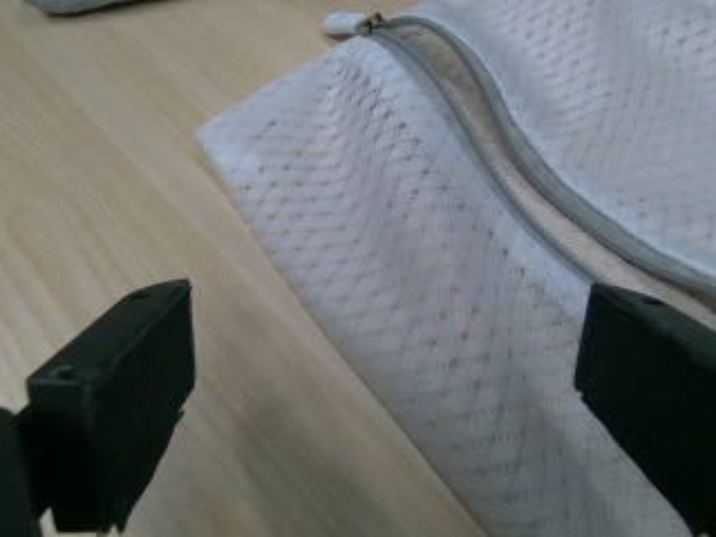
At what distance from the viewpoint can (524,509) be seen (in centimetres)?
10.3

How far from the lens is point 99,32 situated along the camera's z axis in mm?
175

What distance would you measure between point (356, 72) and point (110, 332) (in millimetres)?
116

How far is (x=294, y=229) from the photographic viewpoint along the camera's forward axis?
0.442 feet

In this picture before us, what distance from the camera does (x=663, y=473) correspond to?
0.237 feet

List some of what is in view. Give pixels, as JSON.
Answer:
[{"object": "mesh laundry bag", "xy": [580, 168]}]

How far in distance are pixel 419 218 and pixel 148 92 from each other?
0.339 ft

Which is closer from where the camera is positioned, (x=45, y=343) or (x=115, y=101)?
(x=45, y=343)

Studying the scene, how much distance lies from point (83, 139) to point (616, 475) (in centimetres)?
17.2

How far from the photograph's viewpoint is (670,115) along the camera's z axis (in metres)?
0.160

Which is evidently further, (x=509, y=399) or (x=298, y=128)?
(x=298, y=128)

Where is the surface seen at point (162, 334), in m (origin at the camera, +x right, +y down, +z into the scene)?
(-0.031, 0.010, 0.074)

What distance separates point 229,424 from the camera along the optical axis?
0.364 feet

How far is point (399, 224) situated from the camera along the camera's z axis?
0.130 meters

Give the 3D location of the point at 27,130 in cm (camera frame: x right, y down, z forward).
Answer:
(-10.7, -4.5, 15.2)

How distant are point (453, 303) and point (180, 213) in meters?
0.080

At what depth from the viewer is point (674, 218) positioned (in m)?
0.141

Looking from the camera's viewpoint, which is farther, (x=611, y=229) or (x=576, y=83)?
(x=576, y=83)
